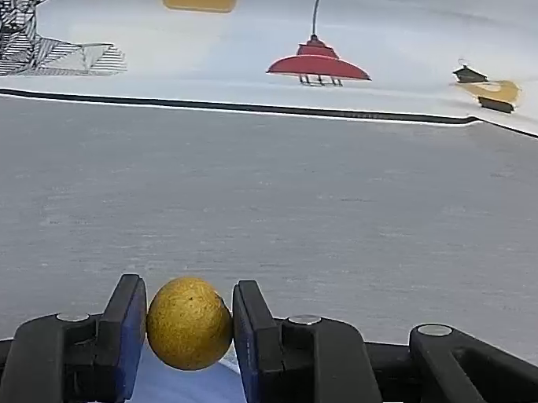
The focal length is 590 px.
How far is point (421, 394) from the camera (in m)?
0.084
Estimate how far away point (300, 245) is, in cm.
33.0
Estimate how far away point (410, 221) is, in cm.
34.4
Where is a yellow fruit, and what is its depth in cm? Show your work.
Location: (189, 321)
Edge pixels: (188, 276), (188, 370)
Size in the image = 370 - 276 = 94 px
Real size ~ 2.3 cm
Distance = focal length * real size / size in the image = 590 * 2.3 / 94 = 14.4 cm
